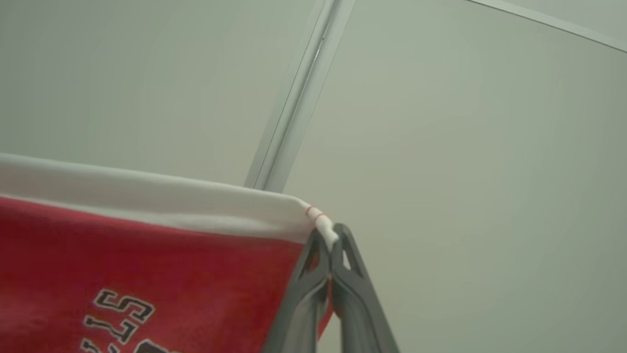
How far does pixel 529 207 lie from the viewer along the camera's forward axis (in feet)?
1.45

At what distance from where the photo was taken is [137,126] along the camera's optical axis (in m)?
0.56

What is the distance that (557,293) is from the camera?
41.2 cm

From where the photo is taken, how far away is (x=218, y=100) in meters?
0.55

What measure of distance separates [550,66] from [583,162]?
17.2cm

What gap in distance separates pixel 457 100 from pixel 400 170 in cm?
15.4

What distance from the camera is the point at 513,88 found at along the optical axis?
48.2 cm

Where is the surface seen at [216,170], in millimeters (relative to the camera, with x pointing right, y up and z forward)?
(-175, 9, 527)

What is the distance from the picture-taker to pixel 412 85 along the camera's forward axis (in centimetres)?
50.7

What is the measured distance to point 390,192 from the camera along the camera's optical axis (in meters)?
0.48

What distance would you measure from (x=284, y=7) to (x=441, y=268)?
0.54m

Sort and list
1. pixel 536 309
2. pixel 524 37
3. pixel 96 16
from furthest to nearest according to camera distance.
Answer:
1. pixel 96 16
2. pixel 524 37
3. pixel 536 309

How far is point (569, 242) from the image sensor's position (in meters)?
0.42

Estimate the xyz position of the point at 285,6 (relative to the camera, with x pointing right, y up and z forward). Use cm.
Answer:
(-5.1, 31.2, 55.9)

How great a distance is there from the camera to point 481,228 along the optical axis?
448 millimetres

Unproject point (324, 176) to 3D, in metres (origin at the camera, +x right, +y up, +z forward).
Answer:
(0.019, -0.001, 0.499)

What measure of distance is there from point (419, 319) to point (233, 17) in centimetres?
63.4

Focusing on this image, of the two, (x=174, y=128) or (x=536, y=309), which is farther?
(x=174, y=128)

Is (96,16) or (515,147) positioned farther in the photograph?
(96,16)

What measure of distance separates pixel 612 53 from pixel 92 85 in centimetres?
95.5

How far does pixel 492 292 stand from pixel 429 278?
0.10 metres

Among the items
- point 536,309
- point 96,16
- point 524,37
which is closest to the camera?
point 536,309

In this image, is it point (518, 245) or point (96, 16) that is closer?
point (518, 245)
